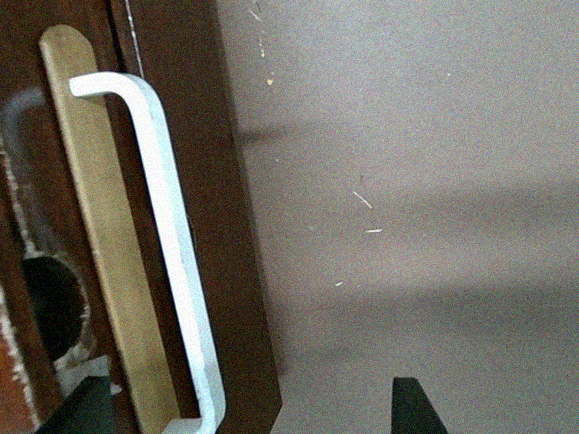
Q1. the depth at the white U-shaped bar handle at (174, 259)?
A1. roughly 19.2 cm

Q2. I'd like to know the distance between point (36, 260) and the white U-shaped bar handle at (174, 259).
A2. roughly 5.0 cm

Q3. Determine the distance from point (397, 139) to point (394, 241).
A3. roughly 6.9 cm

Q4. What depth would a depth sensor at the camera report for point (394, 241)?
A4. roughly 32.7 cm

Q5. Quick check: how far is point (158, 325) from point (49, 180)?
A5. roughly 8.6 cm

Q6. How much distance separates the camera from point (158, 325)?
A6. roughly 22.3 cm

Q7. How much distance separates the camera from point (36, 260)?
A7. roughly 16.8 cm

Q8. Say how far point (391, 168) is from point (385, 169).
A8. roughly 0.4 cm

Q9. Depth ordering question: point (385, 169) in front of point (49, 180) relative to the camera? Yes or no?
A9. no

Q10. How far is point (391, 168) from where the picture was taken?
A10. roughly 31.5 cm

